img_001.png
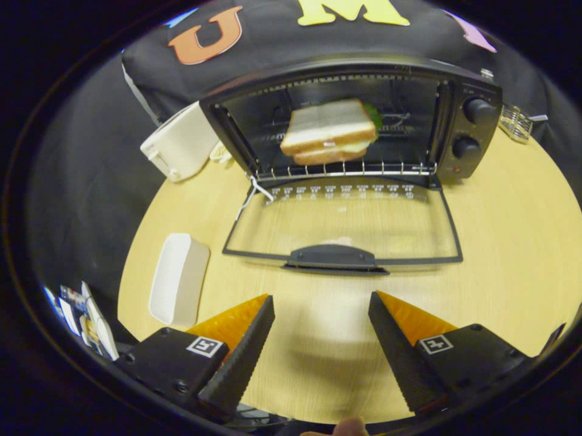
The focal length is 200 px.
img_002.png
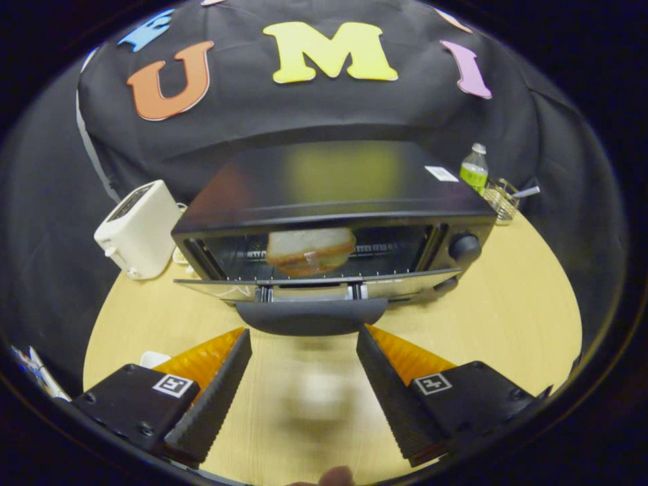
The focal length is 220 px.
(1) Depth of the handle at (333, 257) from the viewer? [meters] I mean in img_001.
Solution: Approx. 0.178 m.
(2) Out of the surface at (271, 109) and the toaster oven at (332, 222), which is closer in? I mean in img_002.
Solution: The toaster oven at (332, 222).
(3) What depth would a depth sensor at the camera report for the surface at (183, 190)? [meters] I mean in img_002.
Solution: Approx. 0.605 m.
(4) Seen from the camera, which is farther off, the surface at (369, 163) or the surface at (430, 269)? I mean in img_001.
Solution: The surface at (369, 163).
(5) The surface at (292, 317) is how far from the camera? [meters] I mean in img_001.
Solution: Approx. 0.191 m.
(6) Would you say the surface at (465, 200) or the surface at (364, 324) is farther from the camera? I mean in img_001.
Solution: The surface at (465, 200).
